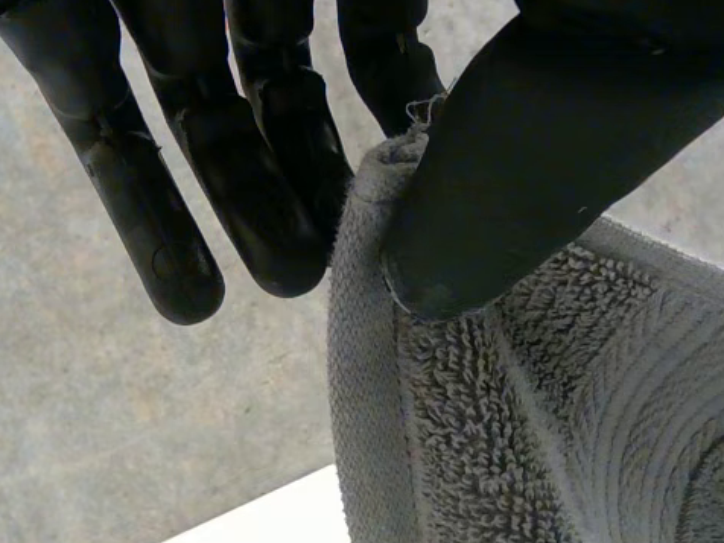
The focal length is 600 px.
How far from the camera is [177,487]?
2.146 ft

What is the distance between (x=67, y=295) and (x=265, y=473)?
29.4 cm

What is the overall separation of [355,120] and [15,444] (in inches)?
20.39

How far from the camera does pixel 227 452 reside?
0.67 metres

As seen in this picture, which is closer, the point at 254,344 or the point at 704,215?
the point at 254,344

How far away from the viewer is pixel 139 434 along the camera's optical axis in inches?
25.29

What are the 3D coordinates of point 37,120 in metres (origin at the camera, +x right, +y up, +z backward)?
(-0.332, 0.154, -0.613)

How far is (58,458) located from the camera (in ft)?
2.04

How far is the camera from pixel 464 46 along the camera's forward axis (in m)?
0.74

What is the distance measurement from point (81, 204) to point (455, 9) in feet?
1.61

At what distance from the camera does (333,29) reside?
709 mm

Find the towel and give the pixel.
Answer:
(554, 481)

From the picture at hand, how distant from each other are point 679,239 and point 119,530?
811 millimetres

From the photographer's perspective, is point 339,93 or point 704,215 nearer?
point 339,93

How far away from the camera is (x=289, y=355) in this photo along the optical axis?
688 mm

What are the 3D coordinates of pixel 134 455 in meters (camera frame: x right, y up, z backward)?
(-0.249, -0.202, -0.641)

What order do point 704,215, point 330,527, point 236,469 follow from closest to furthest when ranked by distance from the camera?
point 330,527
point 236,469
point 704,215

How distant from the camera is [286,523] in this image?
1.962 ft
